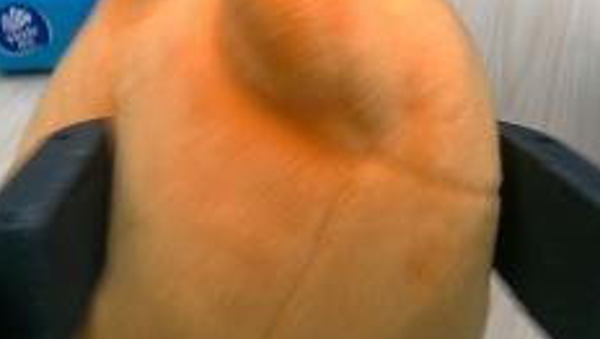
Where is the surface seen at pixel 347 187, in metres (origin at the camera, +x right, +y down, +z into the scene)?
(0.006, 0.002, 0.078)

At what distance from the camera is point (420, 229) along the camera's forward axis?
0.261ft

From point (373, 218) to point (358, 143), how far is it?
10 mm

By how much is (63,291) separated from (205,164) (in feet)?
0.081

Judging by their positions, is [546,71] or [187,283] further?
[546,71]

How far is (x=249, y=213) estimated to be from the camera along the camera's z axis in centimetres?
7.8

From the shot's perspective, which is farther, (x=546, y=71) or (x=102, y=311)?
(x=546, y=71)

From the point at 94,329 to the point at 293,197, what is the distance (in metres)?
0.035

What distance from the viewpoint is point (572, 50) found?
0.279m

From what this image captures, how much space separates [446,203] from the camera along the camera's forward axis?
0.265ft

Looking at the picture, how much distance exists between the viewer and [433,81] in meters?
0.082

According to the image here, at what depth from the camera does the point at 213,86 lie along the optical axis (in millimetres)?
79

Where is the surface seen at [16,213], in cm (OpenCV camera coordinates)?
(-3.4, 0.5, 6.5)

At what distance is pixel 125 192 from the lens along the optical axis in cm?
8.3

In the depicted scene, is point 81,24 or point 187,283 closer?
point 187,283

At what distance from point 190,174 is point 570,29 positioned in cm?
27.1

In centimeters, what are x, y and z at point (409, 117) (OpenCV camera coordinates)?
(1.5, -0.7, 8.0)

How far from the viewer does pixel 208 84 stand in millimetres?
80

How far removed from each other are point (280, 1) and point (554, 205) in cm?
4.7

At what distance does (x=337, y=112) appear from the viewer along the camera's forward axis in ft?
0.256

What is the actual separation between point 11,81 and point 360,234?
291 millimetres
